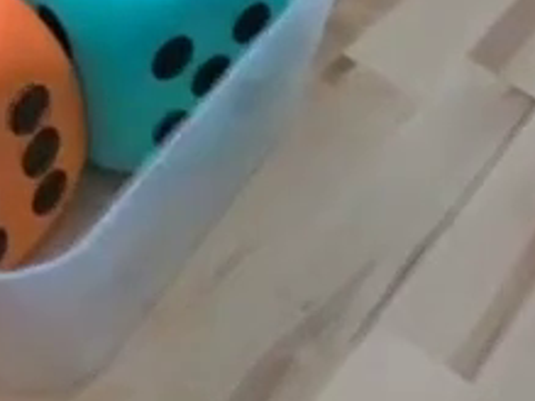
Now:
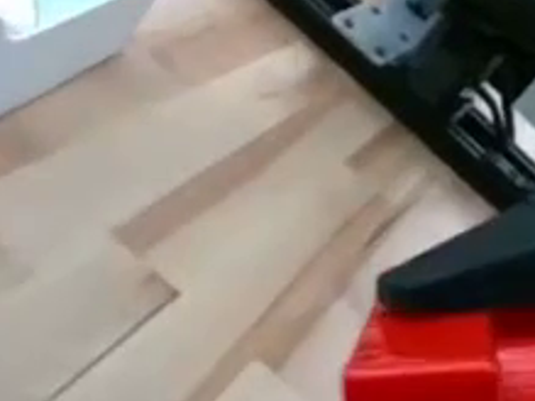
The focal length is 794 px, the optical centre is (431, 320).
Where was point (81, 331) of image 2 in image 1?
[468, 146]
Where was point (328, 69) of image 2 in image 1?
out of view
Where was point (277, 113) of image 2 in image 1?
out of view
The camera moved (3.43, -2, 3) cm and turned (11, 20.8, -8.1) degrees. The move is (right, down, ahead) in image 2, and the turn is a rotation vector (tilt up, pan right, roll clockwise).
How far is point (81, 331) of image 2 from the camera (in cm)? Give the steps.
Match in image 1: (468, 146)
Lens distortion: small
Corrected for the turn = (468, 146) rotated by (-11, -20.8, 8.1) degrees = (188, 284)
Shift in x = 188 − 81 = 107 px
Pixels from centre = 188 − 431 = -243 px
Depth = (focal length × move right − pixels from centre × move ahead) ÷ shift = (794 × 3.43 − (-243) × 3) ÷ 107 = (2723.42 − (-729)) ÷ 107 = 3452.42 ÷ 107 = 32.3 cm
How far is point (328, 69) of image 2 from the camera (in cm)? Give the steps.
Match in image 1: out of view, so can't triangulate
Depth by eye ≈ 56.9 cm
